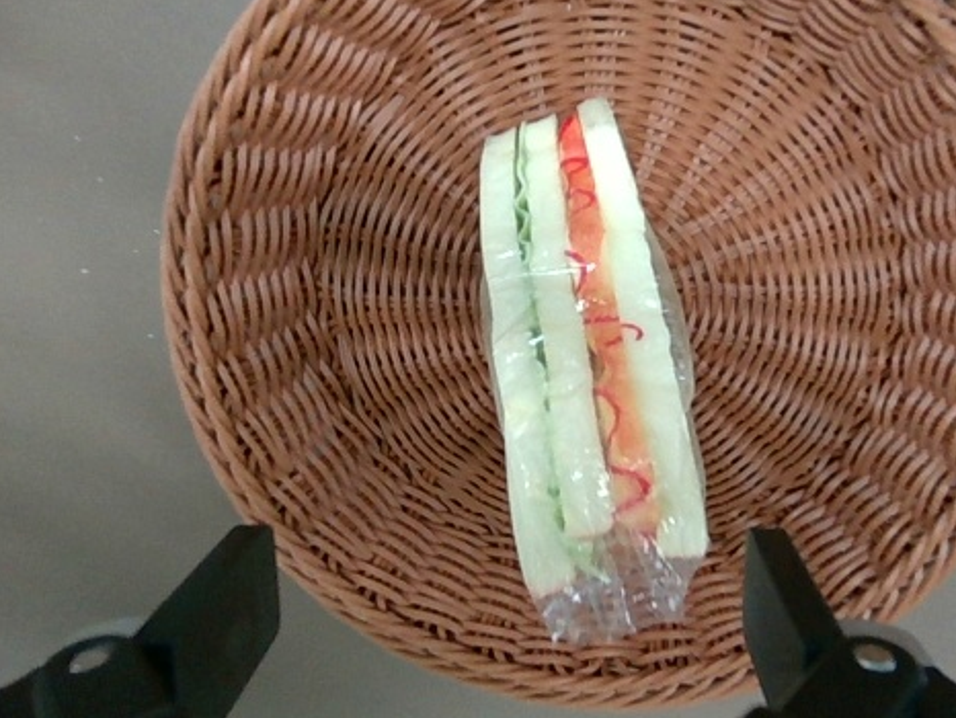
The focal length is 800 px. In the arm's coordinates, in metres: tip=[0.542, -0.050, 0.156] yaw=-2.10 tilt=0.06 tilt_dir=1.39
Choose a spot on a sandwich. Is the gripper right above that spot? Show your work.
Sandwich: pixel (593, 368)
Going straight down, the gripper lands at: (536, 459)
Error right in the picture ≈ 0.014 m
Error up in the picture ≈ 0.021 m
Picture right, in the arm's axes = (cos(yaw), sin(yaw)) = (cos(-2.10), sin(-2.10)) = (-0.505, -0.863)
Picture up, in the arm's axes = (-sin(yaw), cos(yaw)) = (0.863, -0.505)
Move = error right · picture right + error up · picture up = 0.014 · (-0.505, -0.863) + 0.021 · (0.863, -0.505) = (0.011, -0.023) m
Target = tip + move = (0.542, -0.050) + (0.011, -0.023) = (0.553, -0.073) m
Length of the move = √(0.011² + (-0.023)²) = 0.025 m
Lined up (within 0.02 m)? 0.025 ≥ 0.02, so no
